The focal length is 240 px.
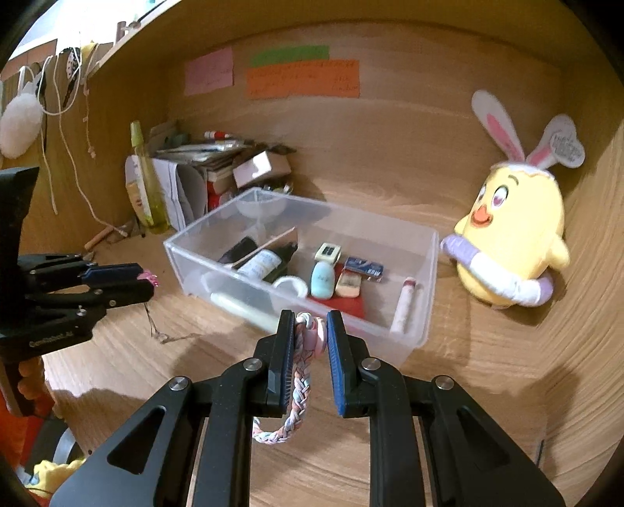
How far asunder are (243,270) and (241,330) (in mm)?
62

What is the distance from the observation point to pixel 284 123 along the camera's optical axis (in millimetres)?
371

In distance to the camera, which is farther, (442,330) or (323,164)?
(323,164)

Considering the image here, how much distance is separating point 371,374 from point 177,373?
0.655ft

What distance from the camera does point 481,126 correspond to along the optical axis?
23.7 centimetres

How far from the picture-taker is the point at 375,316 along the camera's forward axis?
0.805 feet

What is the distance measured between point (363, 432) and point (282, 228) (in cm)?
28.3

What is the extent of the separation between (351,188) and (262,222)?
160 mm

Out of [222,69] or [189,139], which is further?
[189,139]

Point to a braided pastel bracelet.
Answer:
[298,384]

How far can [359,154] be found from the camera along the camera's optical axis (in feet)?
1.155

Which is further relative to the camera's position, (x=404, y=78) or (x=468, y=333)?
(x=404, y=78)

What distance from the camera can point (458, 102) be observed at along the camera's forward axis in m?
0.235

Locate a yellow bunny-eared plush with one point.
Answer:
(515, 242)

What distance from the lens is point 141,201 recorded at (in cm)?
36.8

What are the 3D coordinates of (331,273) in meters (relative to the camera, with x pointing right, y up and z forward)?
(0.026, -0.016, 0.265)

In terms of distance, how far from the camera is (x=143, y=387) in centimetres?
16.8

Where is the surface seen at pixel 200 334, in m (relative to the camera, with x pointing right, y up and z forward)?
(-0.113, -0.080, 0.227)

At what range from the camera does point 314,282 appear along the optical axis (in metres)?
0.247
